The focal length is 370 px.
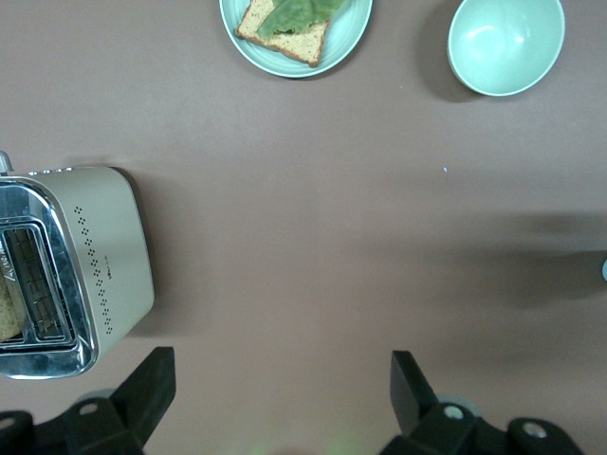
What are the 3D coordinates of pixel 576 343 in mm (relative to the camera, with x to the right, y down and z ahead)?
(438, 182, 592)

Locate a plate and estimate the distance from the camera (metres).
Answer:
[353,28], 0.488 metres

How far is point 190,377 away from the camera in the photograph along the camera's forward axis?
2.132 ft

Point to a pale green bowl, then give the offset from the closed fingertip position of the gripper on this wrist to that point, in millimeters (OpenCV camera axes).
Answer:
(505,43), offset (272, -311, 316)

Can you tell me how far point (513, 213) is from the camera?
0.546 meters

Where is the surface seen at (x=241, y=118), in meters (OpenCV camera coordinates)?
(-0.095, -0.164, 0.535)

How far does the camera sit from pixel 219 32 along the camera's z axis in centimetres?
50.8

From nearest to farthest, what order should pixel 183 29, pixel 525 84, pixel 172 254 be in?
pixel 525 84 → pixel 183 29 → pixel 172 254

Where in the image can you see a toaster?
(96, 266)

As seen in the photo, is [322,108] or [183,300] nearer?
[322,108]

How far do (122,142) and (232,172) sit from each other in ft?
0.567

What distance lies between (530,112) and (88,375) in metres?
0.844

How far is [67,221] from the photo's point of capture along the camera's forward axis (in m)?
0.415

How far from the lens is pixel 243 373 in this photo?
2.104ft

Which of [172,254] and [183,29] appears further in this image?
[172,254]

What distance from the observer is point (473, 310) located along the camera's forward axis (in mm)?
588

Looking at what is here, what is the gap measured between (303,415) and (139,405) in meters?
0.604

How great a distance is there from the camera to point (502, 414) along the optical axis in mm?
632

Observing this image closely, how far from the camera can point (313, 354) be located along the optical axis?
624mm
